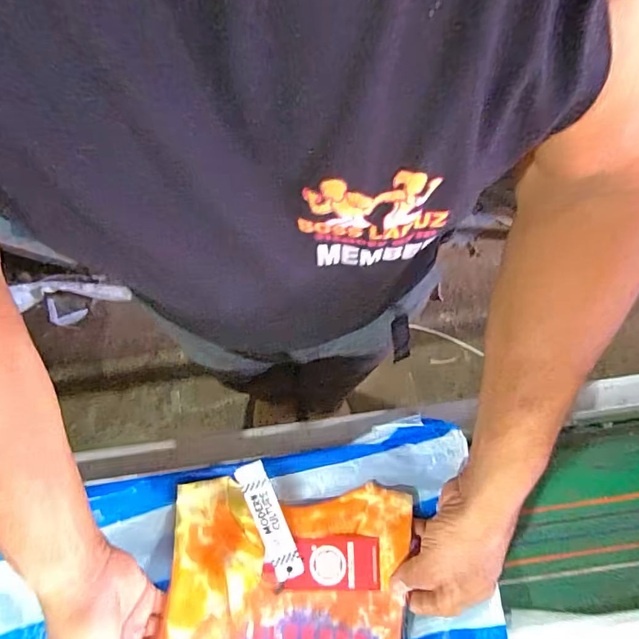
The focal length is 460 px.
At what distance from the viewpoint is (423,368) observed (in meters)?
1.375

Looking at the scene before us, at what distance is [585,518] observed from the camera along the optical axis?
449mm

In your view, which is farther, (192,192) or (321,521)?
(321,521)

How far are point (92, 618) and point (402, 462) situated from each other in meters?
0.294

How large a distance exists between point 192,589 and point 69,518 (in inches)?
5.55

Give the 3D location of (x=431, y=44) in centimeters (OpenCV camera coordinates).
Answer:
(4.0, -9.6, 18.2)

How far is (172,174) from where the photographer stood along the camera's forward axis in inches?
8.38

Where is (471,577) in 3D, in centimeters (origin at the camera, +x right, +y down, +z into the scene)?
(12.0, 20.5, 33.7)

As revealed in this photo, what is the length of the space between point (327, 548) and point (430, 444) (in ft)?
0.461

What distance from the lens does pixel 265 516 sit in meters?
0.409

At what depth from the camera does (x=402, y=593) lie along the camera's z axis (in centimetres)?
37.9

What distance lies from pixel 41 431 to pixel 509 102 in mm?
361

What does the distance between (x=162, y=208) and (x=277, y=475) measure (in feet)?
0.956

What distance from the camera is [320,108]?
197mm

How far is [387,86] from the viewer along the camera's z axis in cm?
19.3

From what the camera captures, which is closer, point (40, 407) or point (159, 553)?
point (40, 407)

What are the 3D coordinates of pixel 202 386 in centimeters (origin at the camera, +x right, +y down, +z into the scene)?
(-34.6, 20.7, 132.4)

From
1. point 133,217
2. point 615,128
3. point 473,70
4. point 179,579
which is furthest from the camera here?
point 179,579

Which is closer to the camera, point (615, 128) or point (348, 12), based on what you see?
point (348, 12)

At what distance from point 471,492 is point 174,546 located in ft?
0.919

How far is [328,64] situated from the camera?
0.600ft

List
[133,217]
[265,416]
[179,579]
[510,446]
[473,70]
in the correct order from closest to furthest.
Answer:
[473,70]
[133,217]
[510,446]
[179,579]
[265,416]

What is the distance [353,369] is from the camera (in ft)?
2.904
